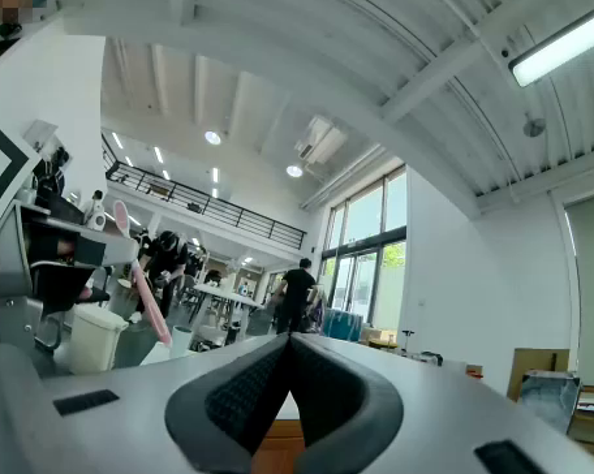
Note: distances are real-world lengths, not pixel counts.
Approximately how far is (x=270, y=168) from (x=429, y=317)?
21.707 feet

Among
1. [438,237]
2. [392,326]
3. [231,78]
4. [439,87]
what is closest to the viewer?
[439,87]

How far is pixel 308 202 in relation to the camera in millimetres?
6908

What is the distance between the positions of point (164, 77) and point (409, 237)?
7741 millimetres

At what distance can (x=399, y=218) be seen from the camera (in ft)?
12.925

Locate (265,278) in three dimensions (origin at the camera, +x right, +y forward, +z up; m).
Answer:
(-1.418, 8.558, -1.828)

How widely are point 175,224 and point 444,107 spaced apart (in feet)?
23.477

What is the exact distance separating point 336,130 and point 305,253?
3.982m

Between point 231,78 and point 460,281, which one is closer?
point 460,281

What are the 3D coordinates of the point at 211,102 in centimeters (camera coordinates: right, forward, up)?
(-266.8, 520.2, 426.2)

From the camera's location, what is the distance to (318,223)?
664.5 centimetres

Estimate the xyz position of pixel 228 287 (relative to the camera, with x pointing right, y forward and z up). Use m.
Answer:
(-0.598, 1.635, -0.439)

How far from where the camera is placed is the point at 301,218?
24.139 feet

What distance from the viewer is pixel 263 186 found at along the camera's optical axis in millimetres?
6942

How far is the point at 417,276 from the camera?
277.9 cm

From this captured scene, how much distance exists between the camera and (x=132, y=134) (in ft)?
16.895

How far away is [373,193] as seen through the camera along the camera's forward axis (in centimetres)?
503.4

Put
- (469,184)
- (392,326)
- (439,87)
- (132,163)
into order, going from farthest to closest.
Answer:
(132,163), (392,326), (469,184), (439,87)

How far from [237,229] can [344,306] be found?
4037 mm

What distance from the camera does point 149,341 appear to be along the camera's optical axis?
157.2 cm

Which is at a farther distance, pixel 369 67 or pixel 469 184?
pixel 469 184

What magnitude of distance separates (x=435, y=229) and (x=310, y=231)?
15.097 ft

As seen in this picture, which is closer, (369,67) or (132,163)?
(369,67)
